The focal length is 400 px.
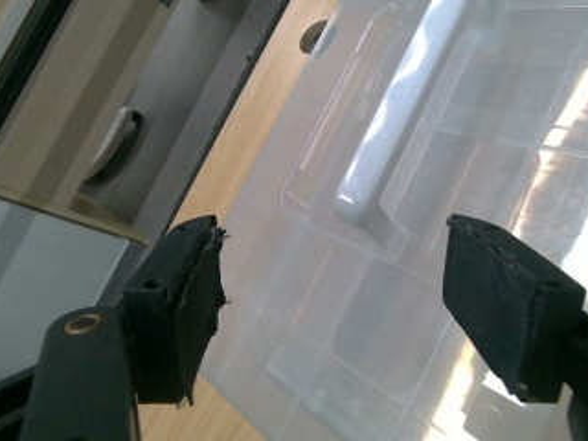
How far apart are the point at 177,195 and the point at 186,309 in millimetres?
1559

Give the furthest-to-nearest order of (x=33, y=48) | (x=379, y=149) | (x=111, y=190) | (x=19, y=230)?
(x=111, y=190), (x=19, y=230), (x=33, y=48), (x=379, y=149)

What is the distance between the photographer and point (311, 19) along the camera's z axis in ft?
1.725

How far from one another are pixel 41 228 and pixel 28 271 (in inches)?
5.79

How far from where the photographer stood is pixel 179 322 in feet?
0.242

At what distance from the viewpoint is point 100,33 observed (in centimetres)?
126.8

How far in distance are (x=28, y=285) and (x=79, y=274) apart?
0.161m

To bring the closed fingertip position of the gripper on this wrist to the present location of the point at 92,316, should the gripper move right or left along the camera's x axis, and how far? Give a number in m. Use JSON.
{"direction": "left", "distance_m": 0.044}

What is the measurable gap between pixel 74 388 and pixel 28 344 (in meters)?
1.629

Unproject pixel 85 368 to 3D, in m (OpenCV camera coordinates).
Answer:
(-0.030, 0.021, 0.057)

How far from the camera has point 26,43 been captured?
0.878 m

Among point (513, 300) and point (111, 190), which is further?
point (111, 190)

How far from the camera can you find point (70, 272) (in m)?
1.393

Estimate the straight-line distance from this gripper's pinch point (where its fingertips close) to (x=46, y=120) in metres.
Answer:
1.399

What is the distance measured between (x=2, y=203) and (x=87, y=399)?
141.5cm

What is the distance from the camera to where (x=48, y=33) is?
900 mm

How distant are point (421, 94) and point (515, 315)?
0.086 metres

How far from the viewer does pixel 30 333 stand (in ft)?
4.437

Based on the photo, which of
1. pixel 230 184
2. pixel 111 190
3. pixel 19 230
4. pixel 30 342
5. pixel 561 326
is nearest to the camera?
pixel 561 326

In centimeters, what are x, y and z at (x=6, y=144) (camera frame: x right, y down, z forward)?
(-85.5, -22.7, 117.5)

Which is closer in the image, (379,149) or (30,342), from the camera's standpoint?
(379,149)

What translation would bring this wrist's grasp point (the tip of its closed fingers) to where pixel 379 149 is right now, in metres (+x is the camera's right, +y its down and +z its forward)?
(0.019, -0.031, 0.020)

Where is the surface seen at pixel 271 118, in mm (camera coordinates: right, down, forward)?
(-29, -129, 505)

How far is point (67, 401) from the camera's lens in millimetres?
51

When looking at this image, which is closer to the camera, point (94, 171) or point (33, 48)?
point (33, 48)

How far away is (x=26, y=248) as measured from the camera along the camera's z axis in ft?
4.157

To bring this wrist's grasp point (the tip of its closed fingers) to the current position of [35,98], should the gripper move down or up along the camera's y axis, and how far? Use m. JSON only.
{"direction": "up", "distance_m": 0.377}
